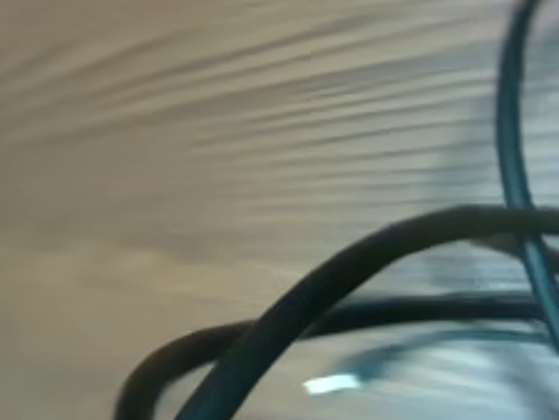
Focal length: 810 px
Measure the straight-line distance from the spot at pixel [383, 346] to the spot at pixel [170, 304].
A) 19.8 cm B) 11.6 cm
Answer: B
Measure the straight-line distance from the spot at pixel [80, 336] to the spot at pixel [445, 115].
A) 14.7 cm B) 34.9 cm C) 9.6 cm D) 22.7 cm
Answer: D
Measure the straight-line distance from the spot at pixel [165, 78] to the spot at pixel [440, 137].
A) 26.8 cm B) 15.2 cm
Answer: B
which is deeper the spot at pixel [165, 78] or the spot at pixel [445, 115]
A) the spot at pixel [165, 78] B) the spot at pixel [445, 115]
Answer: A
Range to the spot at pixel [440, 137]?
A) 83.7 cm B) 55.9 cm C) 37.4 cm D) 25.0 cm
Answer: C
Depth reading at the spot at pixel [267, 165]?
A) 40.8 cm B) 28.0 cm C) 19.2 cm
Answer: A
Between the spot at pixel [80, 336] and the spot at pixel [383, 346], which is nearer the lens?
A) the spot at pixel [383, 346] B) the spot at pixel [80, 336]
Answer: A
